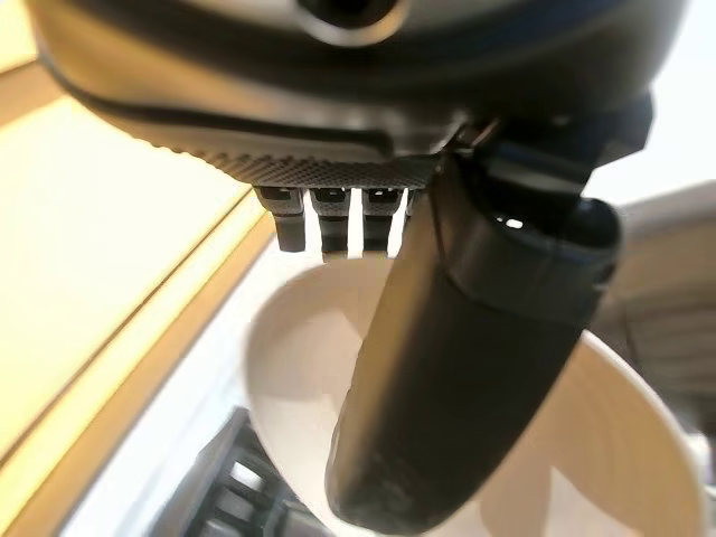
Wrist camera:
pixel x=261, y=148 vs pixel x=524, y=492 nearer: pixel x=261, y=148
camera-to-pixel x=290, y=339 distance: 0.175 m
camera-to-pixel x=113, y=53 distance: 0.046 m
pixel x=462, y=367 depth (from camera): 0.064 m
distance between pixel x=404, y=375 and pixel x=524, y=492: 0.131 m
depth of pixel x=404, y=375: 0.068 m
